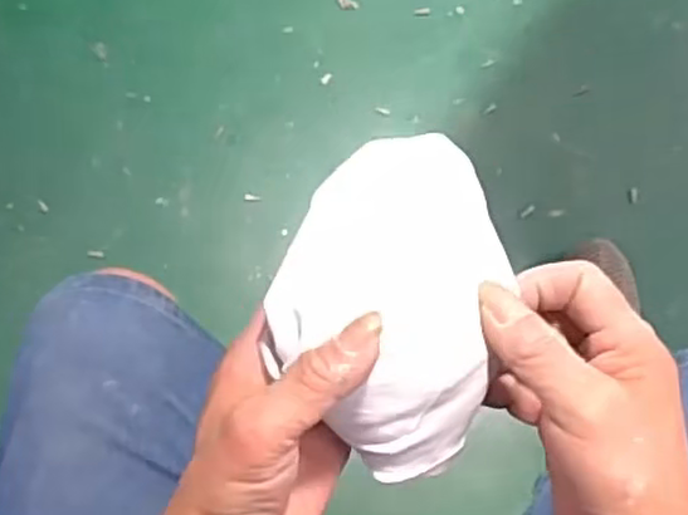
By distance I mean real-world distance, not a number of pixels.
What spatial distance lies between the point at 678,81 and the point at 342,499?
69.9cm

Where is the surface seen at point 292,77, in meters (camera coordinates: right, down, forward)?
(-0.071, -0.249, 1.152)

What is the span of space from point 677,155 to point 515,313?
857 millimetres

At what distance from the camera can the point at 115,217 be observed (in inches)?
42.56

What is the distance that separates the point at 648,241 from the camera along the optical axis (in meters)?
1.095

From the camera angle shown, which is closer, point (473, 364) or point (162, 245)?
point (473, 364)

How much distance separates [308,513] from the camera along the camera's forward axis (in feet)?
1.133

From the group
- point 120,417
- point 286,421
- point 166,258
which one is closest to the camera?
point 286,421

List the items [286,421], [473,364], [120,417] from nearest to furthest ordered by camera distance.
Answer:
[286,421] < [473,364] < [120,417]

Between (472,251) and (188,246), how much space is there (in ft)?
2.506

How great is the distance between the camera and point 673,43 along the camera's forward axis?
1.159 m

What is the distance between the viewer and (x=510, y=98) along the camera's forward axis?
113.9 centimetres

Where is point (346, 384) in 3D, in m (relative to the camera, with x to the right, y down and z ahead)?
(0.001, 0.046, 0.304)

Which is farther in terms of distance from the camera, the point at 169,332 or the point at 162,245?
the point at 162,245

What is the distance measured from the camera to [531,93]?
113.6cm

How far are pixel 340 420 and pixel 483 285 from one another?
0.266ft

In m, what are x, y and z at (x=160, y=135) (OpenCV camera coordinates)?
(-0.248, -0.166, 1.119)

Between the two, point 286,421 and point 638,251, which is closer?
point 286,421

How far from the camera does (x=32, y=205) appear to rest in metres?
1.087

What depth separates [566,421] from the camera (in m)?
0.315

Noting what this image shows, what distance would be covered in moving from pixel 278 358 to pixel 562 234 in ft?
2.789

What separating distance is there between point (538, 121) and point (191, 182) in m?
0.470

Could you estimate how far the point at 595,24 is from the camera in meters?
1.171
